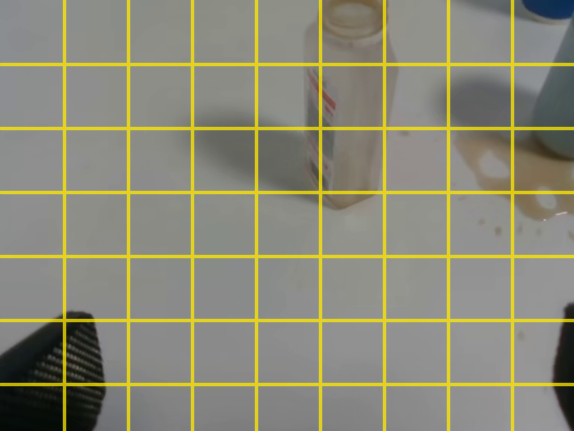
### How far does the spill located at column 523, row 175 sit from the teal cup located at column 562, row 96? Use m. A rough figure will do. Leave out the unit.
0.06

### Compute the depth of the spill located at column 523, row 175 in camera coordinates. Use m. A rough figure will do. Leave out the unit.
0.40

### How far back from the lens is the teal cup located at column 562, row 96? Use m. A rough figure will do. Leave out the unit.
0.38

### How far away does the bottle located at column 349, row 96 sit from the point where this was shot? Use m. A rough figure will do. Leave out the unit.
0.31

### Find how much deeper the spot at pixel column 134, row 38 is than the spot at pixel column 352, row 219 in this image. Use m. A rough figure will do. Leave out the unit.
0.13

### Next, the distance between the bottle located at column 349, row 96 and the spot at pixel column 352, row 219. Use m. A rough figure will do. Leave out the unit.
0.10

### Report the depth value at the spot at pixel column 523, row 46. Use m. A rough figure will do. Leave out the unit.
0.50

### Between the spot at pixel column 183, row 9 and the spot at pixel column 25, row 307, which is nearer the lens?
spot at pixel column 25, row 307

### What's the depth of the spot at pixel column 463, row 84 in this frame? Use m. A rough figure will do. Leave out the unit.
0.47

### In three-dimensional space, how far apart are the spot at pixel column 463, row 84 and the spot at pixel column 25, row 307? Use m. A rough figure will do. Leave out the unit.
0.37

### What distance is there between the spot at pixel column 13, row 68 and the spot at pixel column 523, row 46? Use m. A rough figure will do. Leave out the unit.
0.44

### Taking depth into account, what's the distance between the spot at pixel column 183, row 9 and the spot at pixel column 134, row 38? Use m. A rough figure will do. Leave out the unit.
0.06

